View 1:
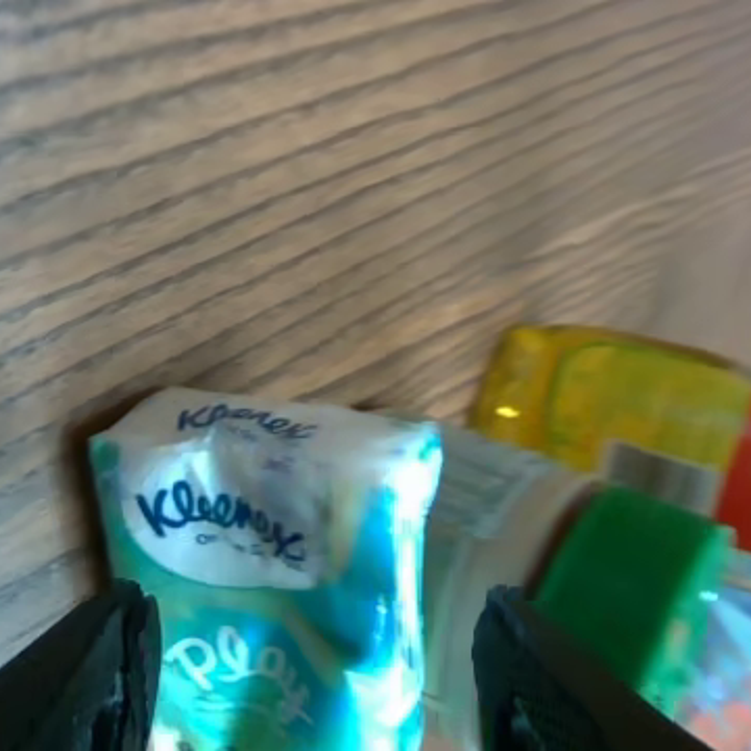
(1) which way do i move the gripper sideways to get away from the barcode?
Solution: Left.
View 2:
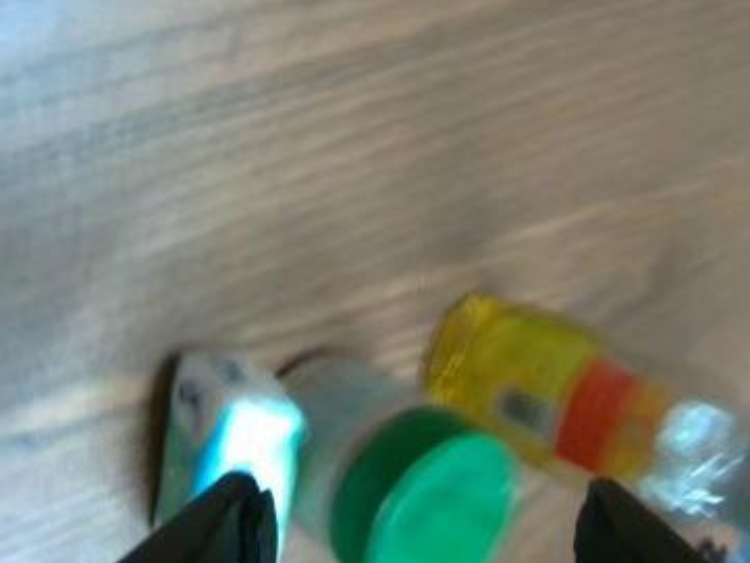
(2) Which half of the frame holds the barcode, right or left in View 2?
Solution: Right.
